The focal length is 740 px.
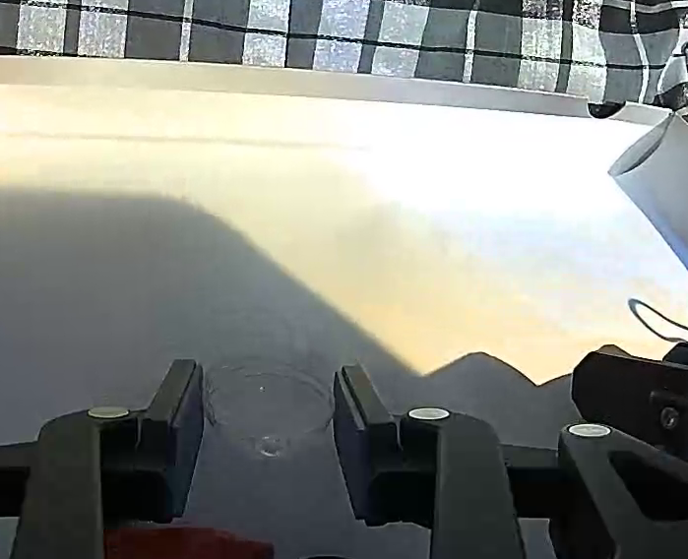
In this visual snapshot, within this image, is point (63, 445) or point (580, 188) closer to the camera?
point (63, 445)

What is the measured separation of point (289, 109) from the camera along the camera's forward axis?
25.5cm

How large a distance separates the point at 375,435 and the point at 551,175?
0.693ft

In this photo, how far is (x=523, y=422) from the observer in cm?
19.6

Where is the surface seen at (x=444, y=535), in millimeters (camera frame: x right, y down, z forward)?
(11, 27, 74)

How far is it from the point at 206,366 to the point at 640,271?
16.5 centimetres

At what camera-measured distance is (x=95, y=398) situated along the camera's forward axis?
170mm

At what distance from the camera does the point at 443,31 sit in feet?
0.917

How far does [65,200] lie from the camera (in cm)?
21.7

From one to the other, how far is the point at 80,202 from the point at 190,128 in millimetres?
51

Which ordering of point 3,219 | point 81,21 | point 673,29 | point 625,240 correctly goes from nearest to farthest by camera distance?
point 3,219 → point 81,21 → point 625,240 → point 673,29

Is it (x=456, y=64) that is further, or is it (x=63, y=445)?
(x=456, y=64)

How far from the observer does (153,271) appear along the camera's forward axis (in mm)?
206

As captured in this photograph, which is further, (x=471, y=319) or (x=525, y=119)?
(x=525, y=119)

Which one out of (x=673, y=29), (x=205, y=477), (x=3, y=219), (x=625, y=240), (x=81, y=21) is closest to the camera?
(x=205, y=477)

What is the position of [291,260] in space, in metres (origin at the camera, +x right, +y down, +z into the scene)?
(-0.016, -0.006, 0.222)

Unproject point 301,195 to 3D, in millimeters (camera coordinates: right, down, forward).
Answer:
(-14, -28, 245)

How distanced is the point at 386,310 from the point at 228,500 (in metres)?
0.080

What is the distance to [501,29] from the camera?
0.934 ft

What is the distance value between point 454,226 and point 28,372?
5.85 inches

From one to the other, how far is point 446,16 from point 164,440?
226 millimetres

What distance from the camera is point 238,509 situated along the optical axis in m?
0.158

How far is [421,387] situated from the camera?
0.650 feet
